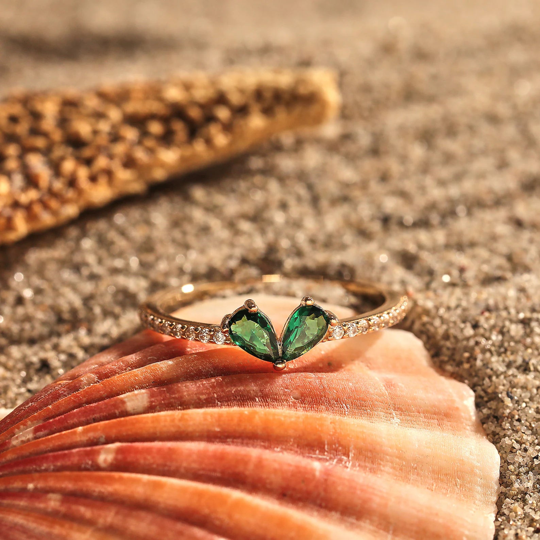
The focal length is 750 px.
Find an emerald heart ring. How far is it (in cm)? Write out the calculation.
Location: (260, 326)
Opposite edges: (142, 319), (405, 313)
Apparent size = sqrt((405 - 142)^2 + (319 - 313)^2) = 263 px
Real size ≈ 1.9 cm
Distance from the camera = focal length * real size / apparent size = 750 * 1.9 / 263 = 5.4 cm
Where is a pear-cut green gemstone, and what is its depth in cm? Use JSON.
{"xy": [304, 331], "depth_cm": 5.2}
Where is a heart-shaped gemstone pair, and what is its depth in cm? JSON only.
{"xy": [267, 338], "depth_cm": 5.1}
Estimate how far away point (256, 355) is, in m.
0.05
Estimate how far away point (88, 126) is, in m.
0.07
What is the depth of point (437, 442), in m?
0.05
